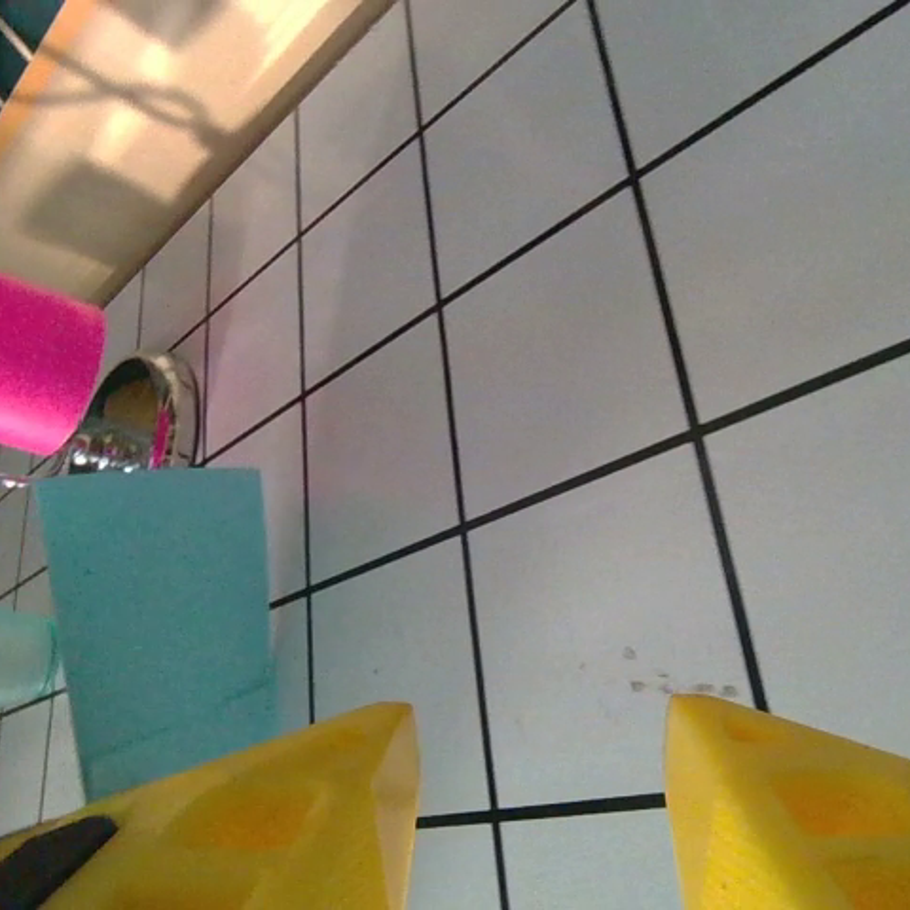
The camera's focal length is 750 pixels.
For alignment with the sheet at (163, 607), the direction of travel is left.
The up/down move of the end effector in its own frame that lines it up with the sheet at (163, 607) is 0.11 metres down.
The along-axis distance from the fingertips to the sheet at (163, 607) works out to 0.17 metres.
